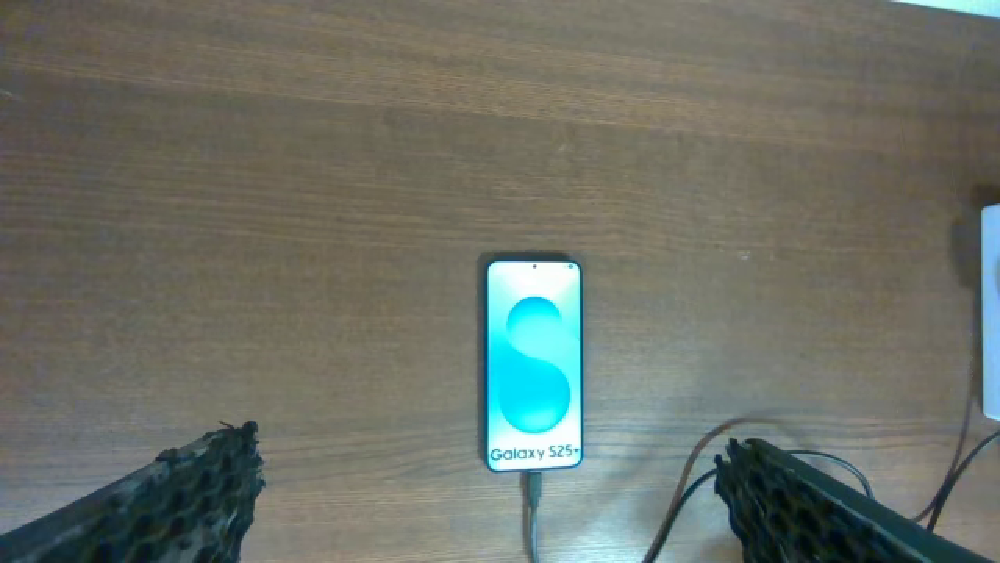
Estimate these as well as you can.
Input: Ignore everything else; how wide is the phone? A rough figure will do.
Output: ~75 mm
Input: Length of the phone (longest side)? A rough figure will do.
Output: ~159 mm
